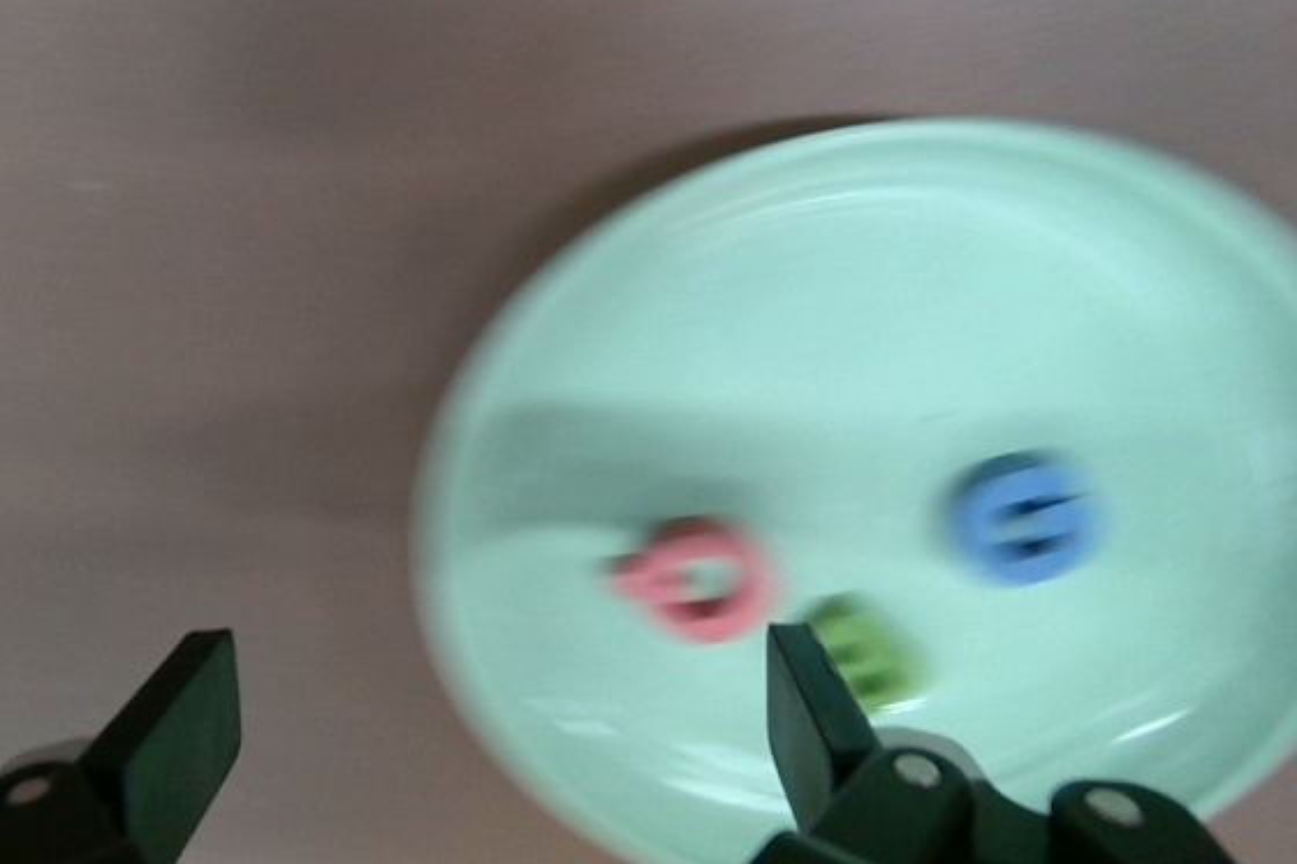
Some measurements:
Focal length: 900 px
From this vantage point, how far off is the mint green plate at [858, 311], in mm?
Approximately 194 millimeters.
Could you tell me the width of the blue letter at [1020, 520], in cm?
Approximately 2.8 centimeters.
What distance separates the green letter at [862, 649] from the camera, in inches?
Approximately 8.6 inches.
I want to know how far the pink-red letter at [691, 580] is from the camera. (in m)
Approximately 0.219 meters.
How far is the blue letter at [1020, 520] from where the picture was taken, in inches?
Approximately 8.0 inches.
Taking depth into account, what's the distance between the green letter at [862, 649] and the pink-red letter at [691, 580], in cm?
Approximately 4.5 centimeters.
